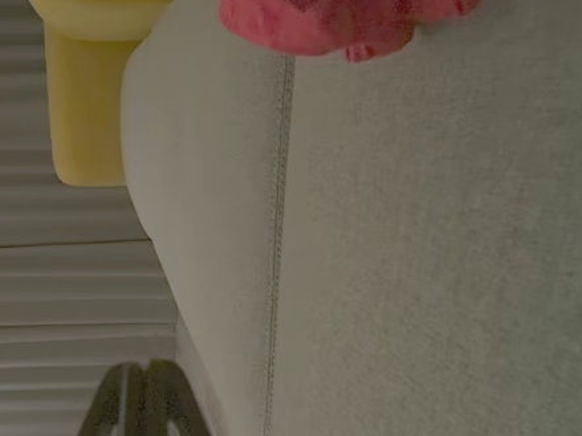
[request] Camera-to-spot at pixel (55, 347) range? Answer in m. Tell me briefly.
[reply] It's 3.54m away.
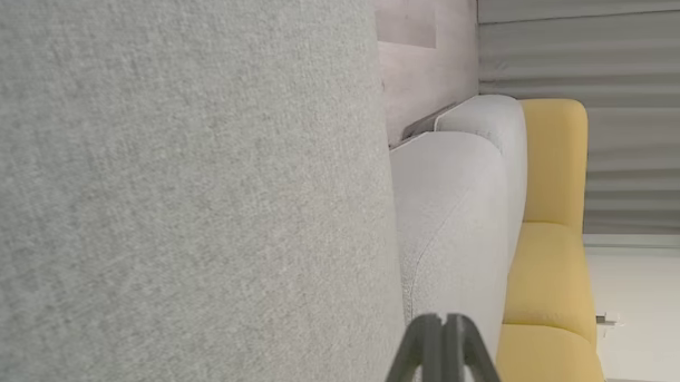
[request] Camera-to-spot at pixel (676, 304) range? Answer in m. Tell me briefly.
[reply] It's 2.27m away.
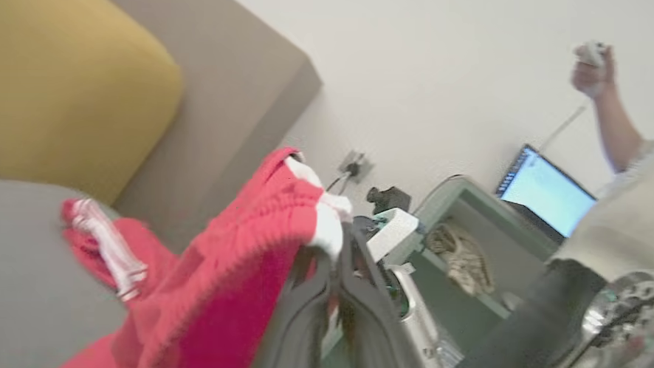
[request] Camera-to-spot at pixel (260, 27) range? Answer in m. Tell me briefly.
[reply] It's 1.04m away.
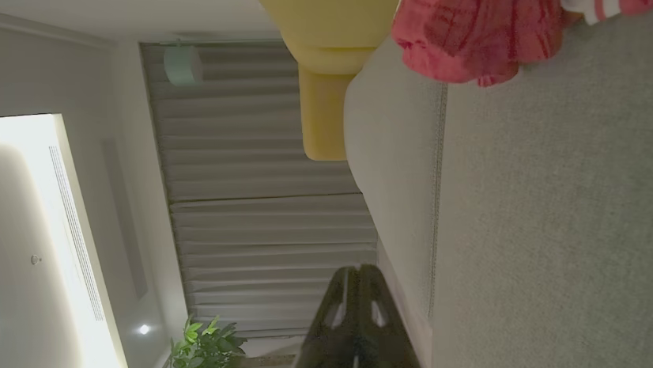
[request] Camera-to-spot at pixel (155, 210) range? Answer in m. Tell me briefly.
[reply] It's 3.55m away.
